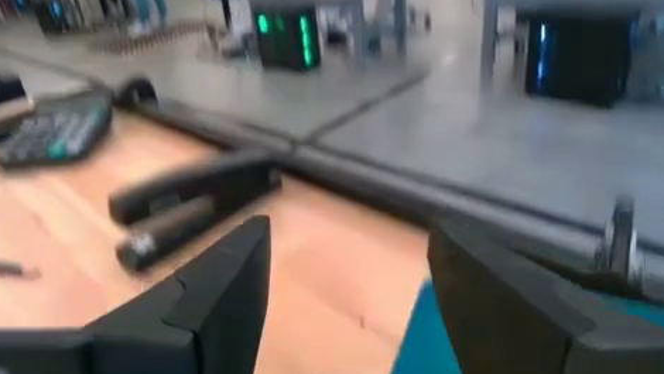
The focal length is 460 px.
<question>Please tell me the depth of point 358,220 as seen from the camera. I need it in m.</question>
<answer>0.38</answer>
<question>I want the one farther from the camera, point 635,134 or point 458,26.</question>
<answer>point 458,26</answer>
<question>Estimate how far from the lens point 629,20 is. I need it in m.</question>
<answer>2.21</answer>
